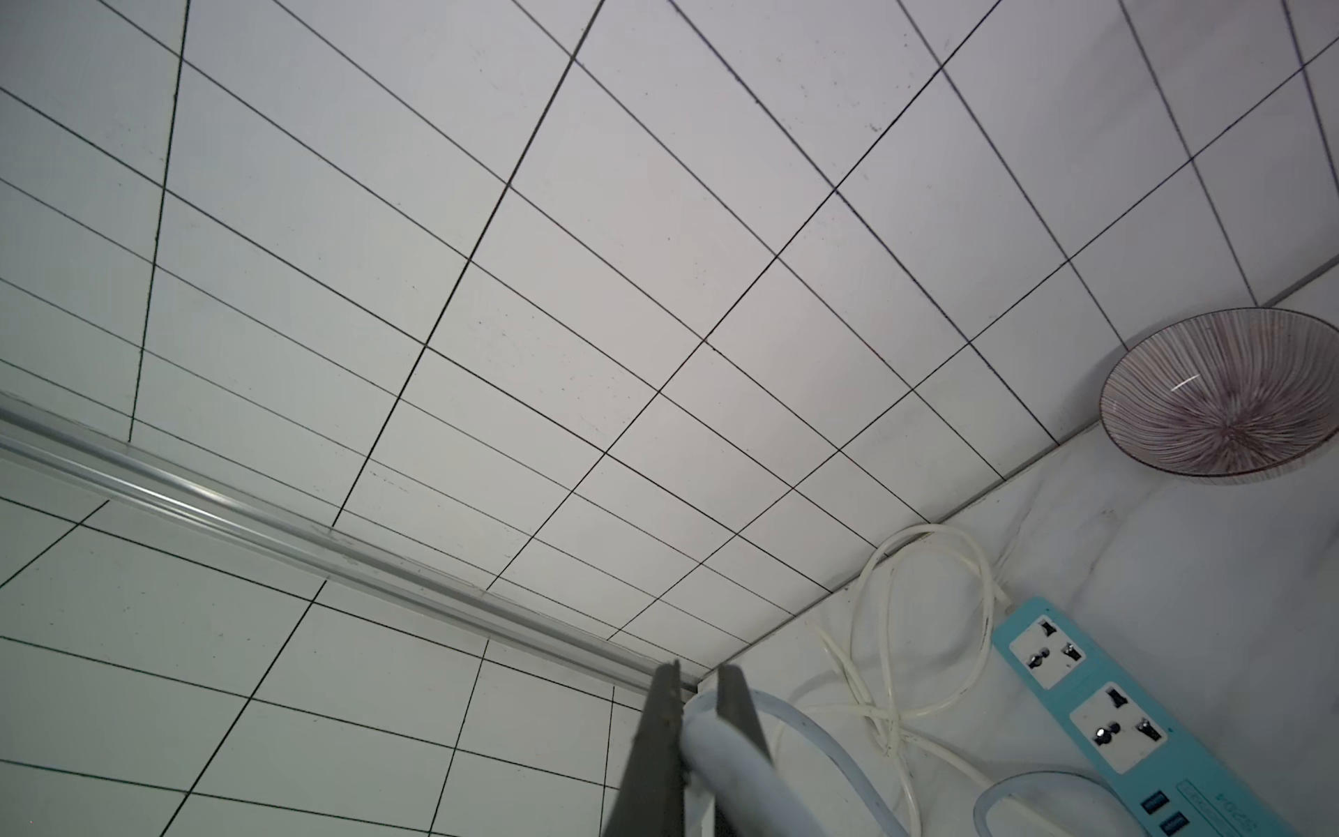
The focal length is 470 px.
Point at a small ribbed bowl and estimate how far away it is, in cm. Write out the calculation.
Location: (1220, 399)
Edges: (1219, 311), (1219, 483)
Apparent span = 483 - 311 = 172 px
Physical span ≈ 10.3 cm
Depth = focal length × physical span / apparent span = 470 × 10.3 / 172 = 28.1 cm
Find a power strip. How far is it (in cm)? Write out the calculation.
Location: (1183, 794)
Edges: (1103, 778), (1166, 711)
Apparent span = √((1166 - 1103)² + (778 - 711)²) = 92 px
Physical span ≈ 4.9 cm
Depth = focal length × physical span / apparent span = 470 × 4.9 / 92 = 25.0 cm
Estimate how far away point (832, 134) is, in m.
0.272
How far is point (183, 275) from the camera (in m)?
0.308
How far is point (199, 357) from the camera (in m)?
0.345
